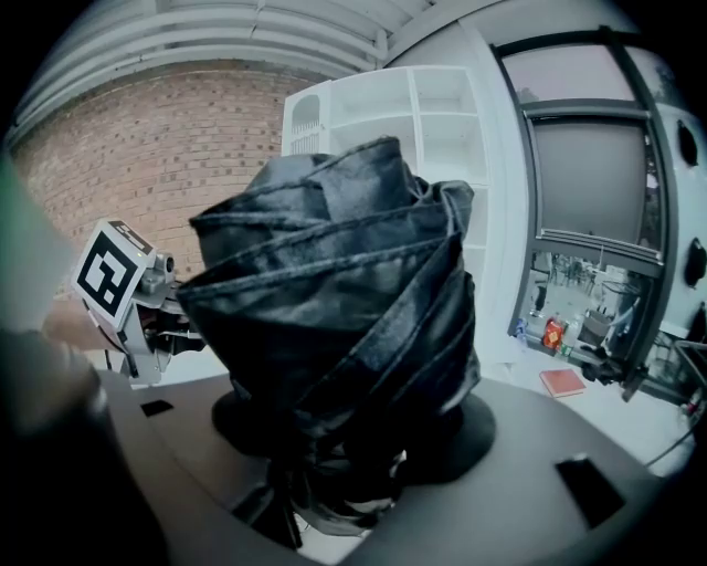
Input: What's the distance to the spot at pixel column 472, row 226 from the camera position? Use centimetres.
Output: ~67.9 centimetres
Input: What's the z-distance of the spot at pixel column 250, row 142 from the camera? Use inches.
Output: ~31.0 inches
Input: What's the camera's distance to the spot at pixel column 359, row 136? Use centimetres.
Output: ~69.5 centimetres
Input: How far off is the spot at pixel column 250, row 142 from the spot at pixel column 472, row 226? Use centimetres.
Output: ~139.1 centimetres
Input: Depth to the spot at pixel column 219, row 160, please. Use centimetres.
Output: ~72.5 centimetres
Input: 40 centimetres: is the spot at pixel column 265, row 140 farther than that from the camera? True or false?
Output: True
